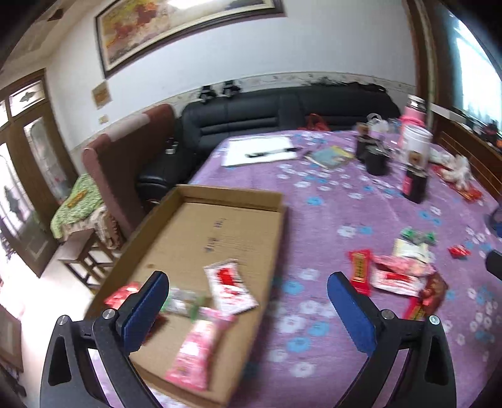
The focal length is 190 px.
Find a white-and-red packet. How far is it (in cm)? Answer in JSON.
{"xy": [229, 290], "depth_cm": 20.9}
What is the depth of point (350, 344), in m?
0.15
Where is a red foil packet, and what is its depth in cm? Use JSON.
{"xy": [122, 292], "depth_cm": 18.6}
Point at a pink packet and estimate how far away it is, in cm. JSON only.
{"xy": [194, 351], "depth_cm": 15.0}
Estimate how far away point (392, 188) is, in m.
0.31
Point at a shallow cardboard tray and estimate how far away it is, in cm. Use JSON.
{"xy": [232, 196], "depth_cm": 32.8}
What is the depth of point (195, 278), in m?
0.24
